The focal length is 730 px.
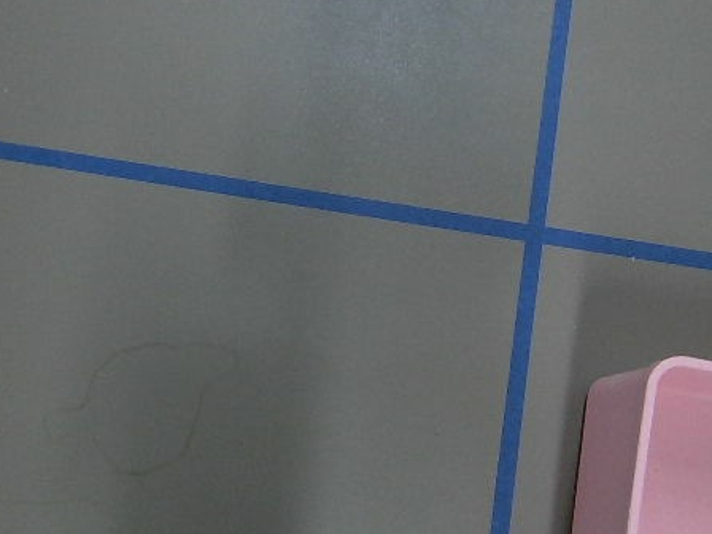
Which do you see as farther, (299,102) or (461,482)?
(299,102)

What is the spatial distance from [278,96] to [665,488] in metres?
0.305

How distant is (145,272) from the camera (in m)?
0.411

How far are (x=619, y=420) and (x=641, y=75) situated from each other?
0.210 meters

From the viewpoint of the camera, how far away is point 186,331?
407 mm

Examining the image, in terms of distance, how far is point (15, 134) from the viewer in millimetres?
419

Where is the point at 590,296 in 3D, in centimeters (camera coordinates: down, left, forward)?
(1.6, -13.2, 41.3)

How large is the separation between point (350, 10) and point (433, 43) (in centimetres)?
5.3

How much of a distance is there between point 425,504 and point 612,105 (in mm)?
251

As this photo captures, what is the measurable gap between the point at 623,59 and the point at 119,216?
30.7cm

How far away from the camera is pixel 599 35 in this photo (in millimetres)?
433

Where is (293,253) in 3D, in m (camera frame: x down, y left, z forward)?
(-0.008, 0.035, 0.413)

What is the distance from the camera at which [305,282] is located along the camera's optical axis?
16.20 inches

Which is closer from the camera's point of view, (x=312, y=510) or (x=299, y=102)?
(x=312, y=510)

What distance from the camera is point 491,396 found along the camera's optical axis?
0.405 meters

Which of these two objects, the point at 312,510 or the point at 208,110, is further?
the point at 208,110

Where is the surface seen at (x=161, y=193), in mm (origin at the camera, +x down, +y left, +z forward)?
(-42, 110, 416)

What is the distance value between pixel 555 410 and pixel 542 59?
0.667 ft

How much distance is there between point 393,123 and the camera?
424 millimetres

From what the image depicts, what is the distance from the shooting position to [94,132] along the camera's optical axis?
42.0cm

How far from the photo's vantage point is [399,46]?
0.430 m
